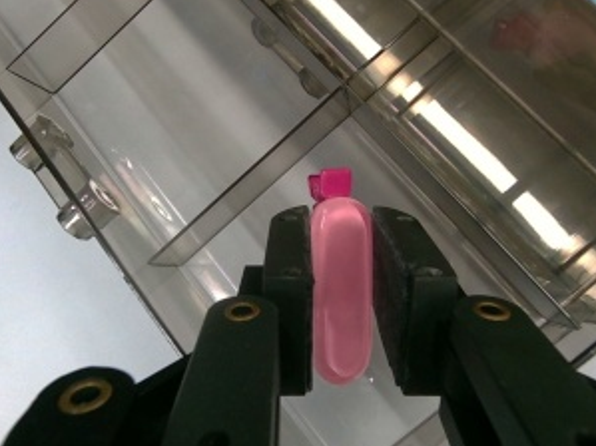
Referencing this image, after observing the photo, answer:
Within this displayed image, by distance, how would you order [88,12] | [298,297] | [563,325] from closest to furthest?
[298,297] < [563,325] < [88,12]

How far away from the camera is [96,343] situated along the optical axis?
0.156m

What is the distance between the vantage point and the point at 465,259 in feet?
0.459

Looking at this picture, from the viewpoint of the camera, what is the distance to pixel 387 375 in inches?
5.43

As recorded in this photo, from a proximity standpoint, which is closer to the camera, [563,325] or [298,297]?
[298,297]

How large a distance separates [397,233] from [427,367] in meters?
0.026

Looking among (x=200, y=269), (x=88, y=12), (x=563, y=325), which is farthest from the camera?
(x=88, y=12)

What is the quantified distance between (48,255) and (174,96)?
77 mm

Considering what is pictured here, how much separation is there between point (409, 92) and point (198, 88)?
79mm

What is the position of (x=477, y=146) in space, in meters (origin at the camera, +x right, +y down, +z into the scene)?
(0.061, -0.026, 0.146)

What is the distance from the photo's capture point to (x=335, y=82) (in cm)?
15.6

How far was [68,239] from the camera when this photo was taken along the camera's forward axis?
0.540 ft

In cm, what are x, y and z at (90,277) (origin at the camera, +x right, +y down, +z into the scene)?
(-7.6, 2.0, 16.1)

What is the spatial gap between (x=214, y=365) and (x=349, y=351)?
0.140 feet

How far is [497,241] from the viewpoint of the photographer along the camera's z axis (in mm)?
139

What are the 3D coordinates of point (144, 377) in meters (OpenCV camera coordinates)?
(-0.053, 0.053, 0.150)

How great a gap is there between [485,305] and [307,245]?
0.035 metres

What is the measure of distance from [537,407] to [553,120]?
0.123 m

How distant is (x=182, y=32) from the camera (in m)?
0.173

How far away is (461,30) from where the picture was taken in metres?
0.153

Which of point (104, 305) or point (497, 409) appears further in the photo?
point (104, 305)

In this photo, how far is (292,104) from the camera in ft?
0.522

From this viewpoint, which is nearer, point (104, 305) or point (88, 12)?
point (104, 305)
